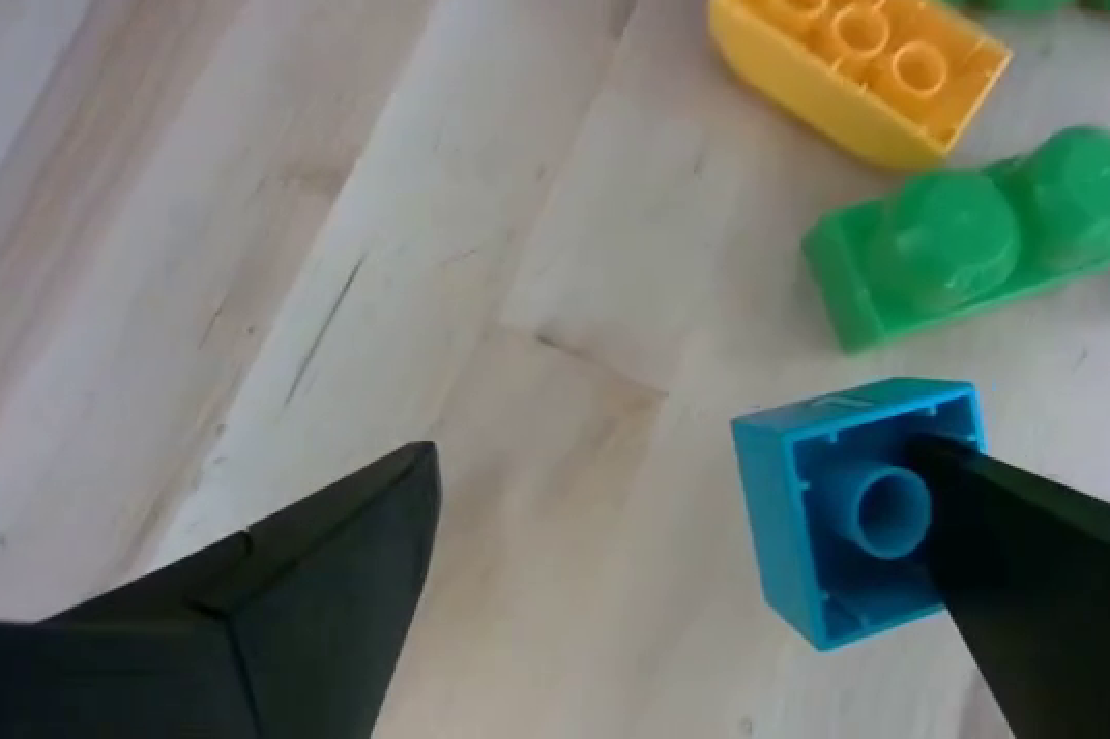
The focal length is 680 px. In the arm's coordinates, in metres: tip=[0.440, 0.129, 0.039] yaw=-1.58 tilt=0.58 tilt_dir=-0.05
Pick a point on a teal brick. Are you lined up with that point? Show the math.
Teal brick: at (858, 510)
Spot straight below the gripper: (664, 487)
Gap right in the picture ≈ 0.023 m
Gap up in the picture ≈ -0.006 m
Picture right, in the arm's axes = (cos(yaw), sin(yaw)) = (cos(-1.58), sin(-1.58)) = (-0.009, -1.000)
Picture up, in the arm's axes = (-sin(yaw), cos(yaw)) = (1.000, -0.009)
Move = gap right * picture right + gap up * picture up = 0.023 * (-0.009, -1.000) + (-0.006) * (1.000, -0.009) = (-0.006, -0.023) m
Goal = tip + move = (0.440, 0.129) + (-0.006, -0.023) = (0.434, 0.106) m
Distance to move = sqrt((-0.006)^2 + (-0.023)^2) = 0.024 m
Lined up (within 0.02 m)? 0.024 >= 0.02, so no
